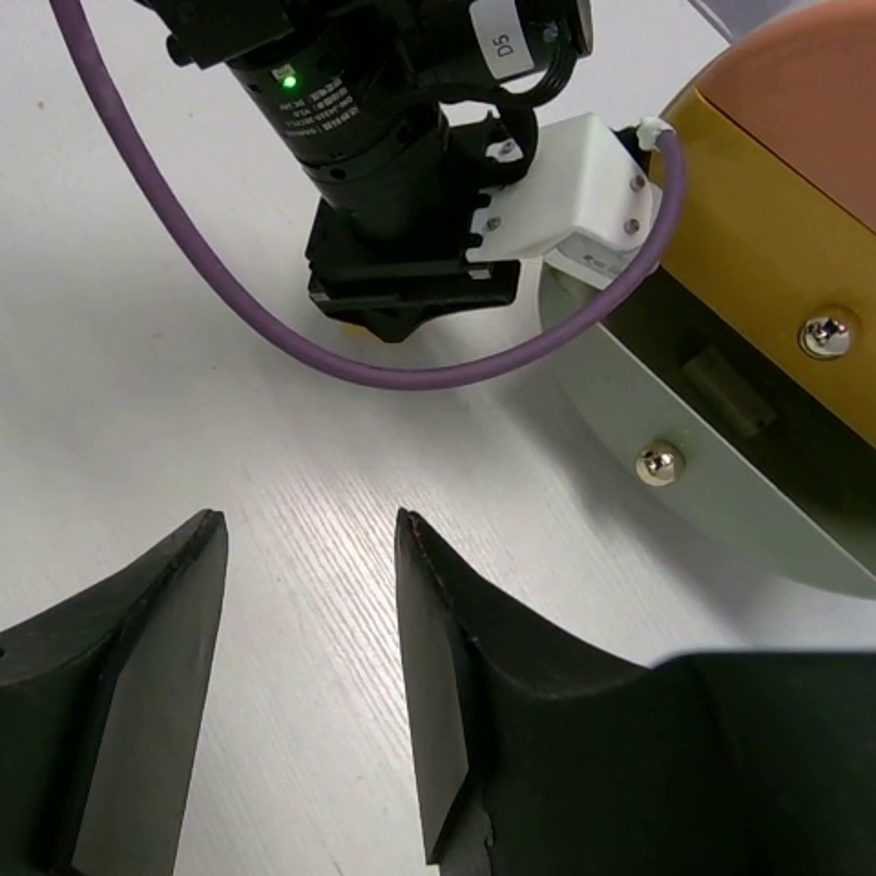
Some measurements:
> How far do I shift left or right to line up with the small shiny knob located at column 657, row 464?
right: 6.4 inches
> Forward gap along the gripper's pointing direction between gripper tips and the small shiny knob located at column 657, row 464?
5.3 inches
